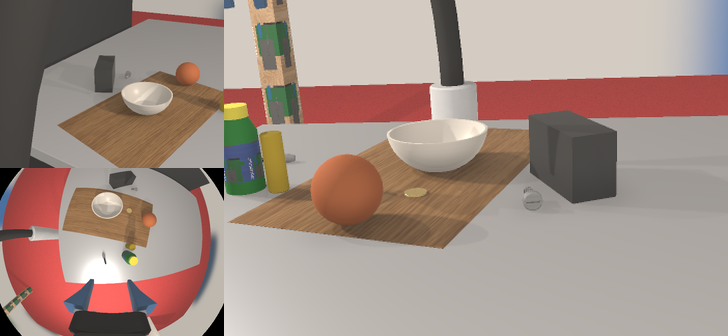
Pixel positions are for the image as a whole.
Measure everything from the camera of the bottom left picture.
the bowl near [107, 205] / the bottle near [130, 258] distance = 9 inches
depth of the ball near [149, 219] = 10 inches
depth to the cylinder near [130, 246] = 10 inches
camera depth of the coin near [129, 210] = 12 inches
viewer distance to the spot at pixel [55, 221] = 34 inches
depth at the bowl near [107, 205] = 11 inches
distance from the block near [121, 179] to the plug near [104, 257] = 14 inches
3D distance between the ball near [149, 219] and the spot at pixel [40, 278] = 73 inches
